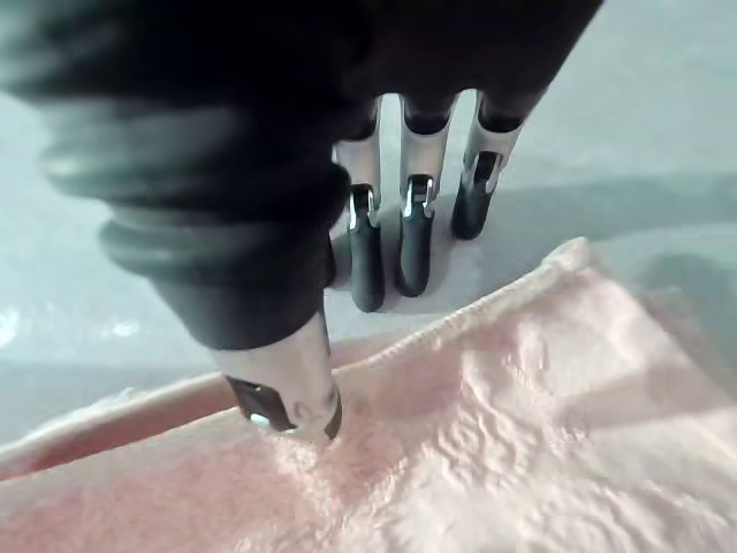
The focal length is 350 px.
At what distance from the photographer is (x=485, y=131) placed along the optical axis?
4.68 inches

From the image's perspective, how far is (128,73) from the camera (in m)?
0.038

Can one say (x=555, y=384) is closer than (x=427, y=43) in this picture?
No

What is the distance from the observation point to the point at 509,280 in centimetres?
14.1

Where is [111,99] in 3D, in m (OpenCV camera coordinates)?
(-0.029, -0.022, 0.040)

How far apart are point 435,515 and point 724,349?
14.4 cm

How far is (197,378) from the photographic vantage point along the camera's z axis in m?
0.124

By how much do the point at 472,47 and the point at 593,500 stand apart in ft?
0.528

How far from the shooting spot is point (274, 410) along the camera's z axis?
0.274 ft

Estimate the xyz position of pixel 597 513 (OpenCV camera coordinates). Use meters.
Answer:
(0.090, 0.084, 0.129)

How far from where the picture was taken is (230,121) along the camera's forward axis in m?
0.044

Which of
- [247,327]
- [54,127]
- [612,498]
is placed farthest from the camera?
[612,498]

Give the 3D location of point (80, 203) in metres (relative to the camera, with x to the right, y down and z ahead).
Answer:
(-0.104, -0.033, 0.129)

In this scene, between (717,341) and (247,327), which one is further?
(717,341)

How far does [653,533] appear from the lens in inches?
4.84

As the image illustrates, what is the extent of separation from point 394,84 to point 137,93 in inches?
1.51

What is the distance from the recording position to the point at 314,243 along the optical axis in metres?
0.059

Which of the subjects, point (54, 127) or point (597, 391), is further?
point (597, 391)

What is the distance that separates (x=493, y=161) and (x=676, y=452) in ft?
0.463

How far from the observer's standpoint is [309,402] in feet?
0.281

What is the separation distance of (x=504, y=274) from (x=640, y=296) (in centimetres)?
6.0

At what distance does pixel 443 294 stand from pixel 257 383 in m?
0.086

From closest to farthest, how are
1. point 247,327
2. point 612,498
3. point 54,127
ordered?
point 54,127 → point 247,327 → point 612,498
